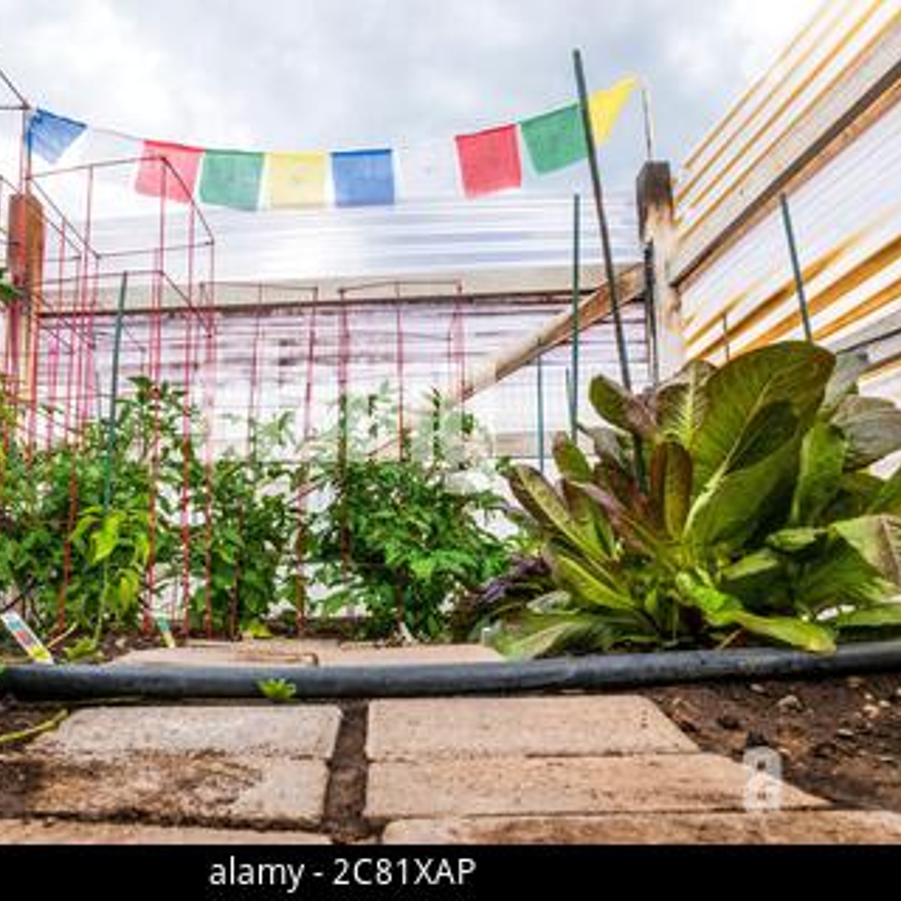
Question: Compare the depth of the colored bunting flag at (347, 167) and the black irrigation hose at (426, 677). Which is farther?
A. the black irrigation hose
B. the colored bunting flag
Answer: B.

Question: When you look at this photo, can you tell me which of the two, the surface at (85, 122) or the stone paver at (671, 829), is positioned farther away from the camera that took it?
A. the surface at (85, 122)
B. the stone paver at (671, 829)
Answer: A.

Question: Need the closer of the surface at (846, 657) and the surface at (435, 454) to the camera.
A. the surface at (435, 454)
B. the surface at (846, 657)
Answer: B.

